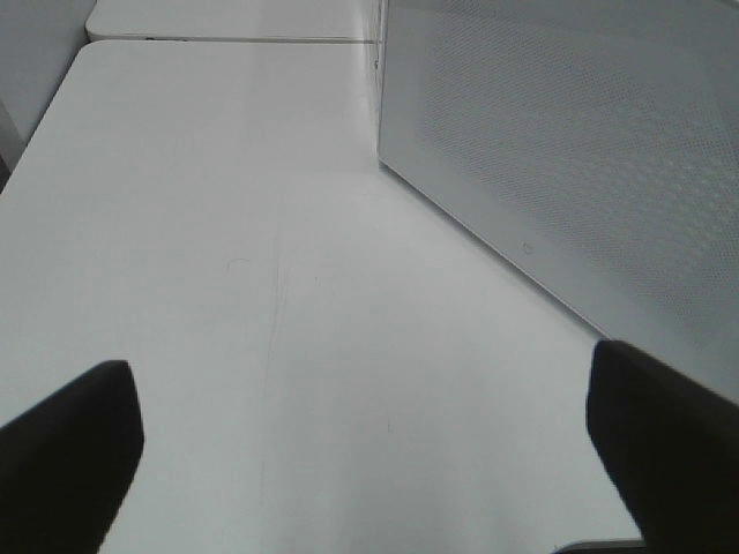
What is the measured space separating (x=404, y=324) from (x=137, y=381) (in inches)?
7.57

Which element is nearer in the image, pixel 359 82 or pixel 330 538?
pixel 330 538

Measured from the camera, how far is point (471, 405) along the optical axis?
387 mm

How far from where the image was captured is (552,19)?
1.105ft

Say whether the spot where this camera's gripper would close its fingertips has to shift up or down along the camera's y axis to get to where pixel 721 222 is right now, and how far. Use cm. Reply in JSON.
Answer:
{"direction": "up", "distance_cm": 4.8}

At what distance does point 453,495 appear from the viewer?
34.8 centimetres

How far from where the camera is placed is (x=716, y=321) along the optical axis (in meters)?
0.341

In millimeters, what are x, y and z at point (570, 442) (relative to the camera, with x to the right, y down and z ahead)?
(132, 124, 372)

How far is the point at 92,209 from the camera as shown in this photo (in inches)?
19.90

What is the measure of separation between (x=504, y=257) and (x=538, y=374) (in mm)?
108

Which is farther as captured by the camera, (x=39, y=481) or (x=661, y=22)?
(x=661, y=22)

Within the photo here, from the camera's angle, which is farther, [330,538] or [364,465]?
[364,465]

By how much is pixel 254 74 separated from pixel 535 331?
429mm

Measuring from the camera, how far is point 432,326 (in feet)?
1.410

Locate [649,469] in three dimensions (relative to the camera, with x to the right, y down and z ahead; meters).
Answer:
(0.049, 0.038, 0.101)

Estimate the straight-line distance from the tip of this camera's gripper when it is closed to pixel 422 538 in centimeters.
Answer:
25.1

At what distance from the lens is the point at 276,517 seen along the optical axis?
1.105 feet

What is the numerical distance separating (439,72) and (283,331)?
8.96 inches

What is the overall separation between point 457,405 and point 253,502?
0.472 ft

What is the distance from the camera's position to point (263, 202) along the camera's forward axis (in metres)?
0.515

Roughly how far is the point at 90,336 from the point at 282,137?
0.264m

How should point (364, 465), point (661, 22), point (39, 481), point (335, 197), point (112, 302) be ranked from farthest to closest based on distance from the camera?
point (335, 197)
point (112, 302)
point (364, 465)
point (661, 22)
point (39, 481)

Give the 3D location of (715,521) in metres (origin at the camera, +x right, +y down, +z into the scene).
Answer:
(0.051, 0.039, 0.083)

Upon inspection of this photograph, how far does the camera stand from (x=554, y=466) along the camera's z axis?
1.185ft

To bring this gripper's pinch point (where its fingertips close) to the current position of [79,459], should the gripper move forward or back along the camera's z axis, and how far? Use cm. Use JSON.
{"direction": "back", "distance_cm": 2.3}

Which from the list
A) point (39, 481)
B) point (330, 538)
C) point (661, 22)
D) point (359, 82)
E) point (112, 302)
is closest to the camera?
point (39, 481)

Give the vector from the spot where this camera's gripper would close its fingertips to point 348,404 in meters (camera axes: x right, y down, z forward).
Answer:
(-0.013, 0.072, 0.265)
